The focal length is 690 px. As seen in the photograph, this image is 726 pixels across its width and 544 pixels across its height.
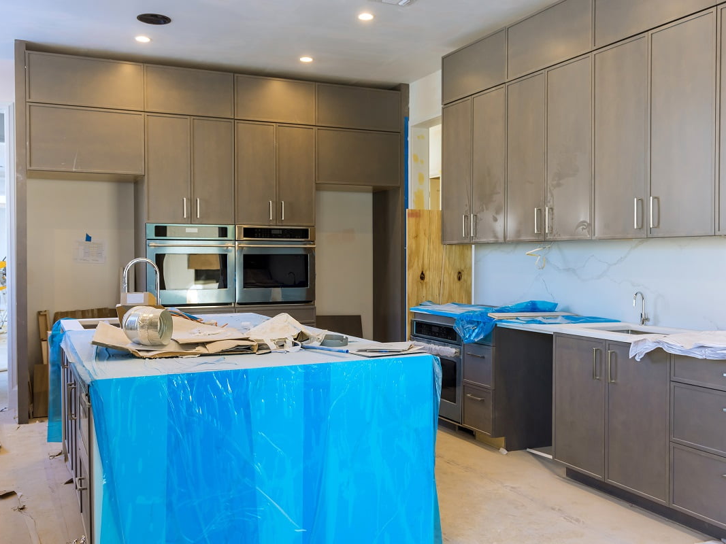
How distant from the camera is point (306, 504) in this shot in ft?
7.66

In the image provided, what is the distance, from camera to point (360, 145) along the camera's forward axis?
586cm

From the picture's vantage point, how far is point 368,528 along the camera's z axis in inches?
96.1

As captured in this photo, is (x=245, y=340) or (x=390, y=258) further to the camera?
(x=390, y=258)

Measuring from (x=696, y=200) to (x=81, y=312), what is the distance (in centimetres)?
452

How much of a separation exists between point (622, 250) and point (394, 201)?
2490 mm

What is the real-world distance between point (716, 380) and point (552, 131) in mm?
1819

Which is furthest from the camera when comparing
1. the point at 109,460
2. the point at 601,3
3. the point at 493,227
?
the point at 493,227

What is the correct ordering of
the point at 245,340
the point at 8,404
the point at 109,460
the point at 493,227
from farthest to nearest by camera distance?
the point at 8,404
the point at 493,227
the point at 245,340
the point at 109,460

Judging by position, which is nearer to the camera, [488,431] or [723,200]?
[723,200]

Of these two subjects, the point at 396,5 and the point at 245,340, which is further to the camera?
the point at 396,5

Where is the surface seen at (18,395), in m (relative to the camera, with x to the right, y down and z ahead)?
(-2.45, 0.88, 4.94)

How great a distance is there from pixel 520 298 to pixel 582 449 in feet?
5.00

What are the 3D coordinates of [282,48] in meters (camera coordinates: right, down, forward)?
(-0.59, -1.62, 5.00)

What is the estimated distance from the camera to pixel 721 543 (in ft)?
9.24

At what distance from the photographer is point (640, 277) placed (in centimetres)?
384

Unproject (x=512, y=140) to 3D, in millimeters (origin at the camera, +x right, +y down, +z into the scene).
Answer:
(956, -841, 4381)

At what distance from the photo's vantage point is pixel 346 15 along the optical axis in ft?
14.1

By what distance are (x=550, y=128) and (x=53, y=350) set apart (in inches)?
123

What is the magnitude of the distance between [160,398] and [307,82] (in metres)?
4.06

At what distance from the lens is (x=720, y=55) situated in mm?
3038

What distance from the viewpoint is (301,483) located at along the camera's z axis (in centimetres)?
232

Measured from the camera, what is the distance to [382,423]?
2.47 metres
